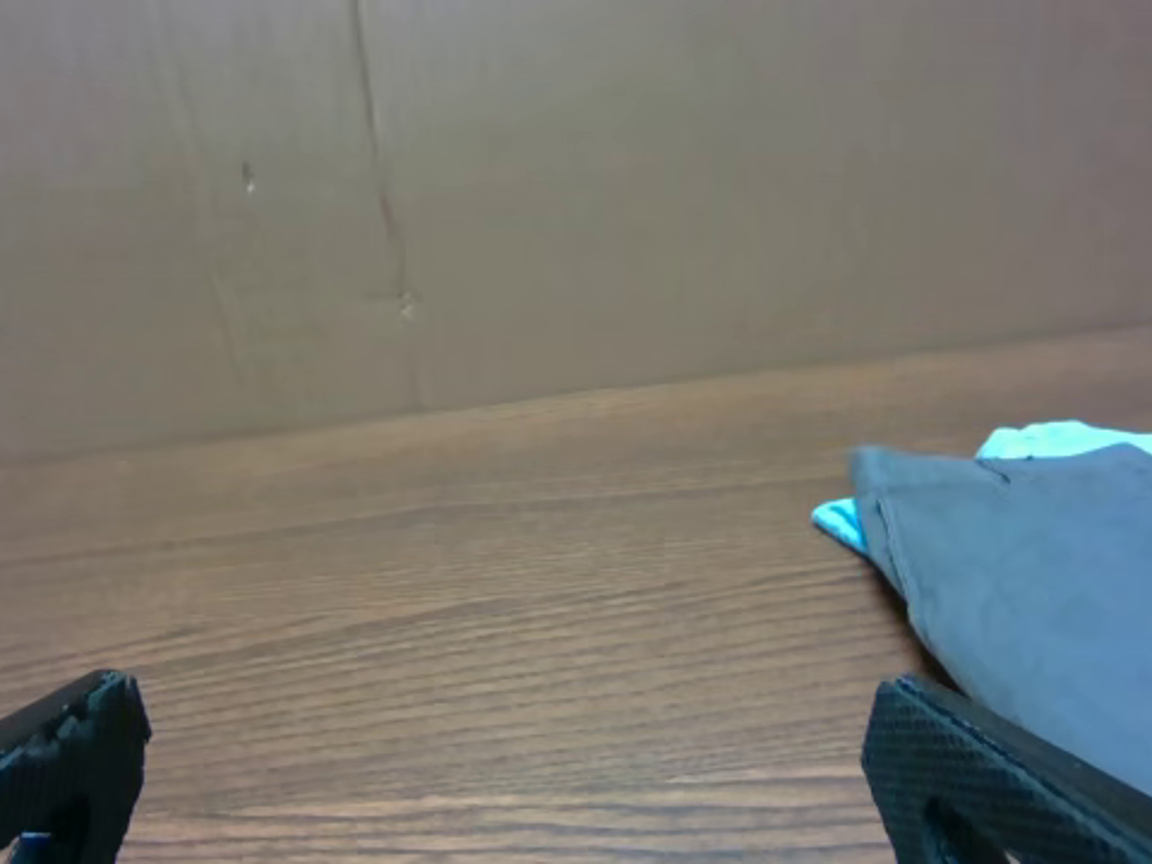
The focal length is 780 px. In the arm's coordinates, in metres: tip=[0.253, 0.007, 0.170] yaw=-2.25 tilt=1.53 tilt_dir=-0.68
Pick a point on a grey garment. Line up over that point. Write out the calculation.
Grey garment: pixel (1083, 565)
Going straight down, the gripper lands: below the picture
Error right in the picture ≈ 0.214 m
Error up in the picture ≈ 0.184 m
Picture right, in the arm's axes = (cos(yaw), sin(yaw)) = (cos(-2.25), sin(-2.25)) = (-0.628, -0.778)
Picture up, in the arm's axes = (-sin(yaw), cos(yaw)) = (0.778, -0.628)
Move = error right × picture right + error up × picture up = 0.214 × (-0.628, -0.778) + 0.184 × (0.778, -0.628) = (0.009, -0.282) m
New position = tip + move = (0.253, 0.007) + (0.009, -0.282) = (0.262, -0.275) m
Length of the move = √(0.009² + (-0.282)²) = 0.282 m
Lined up before the move (within 0.02 m)? 0.282 ≥ 0.02, so no
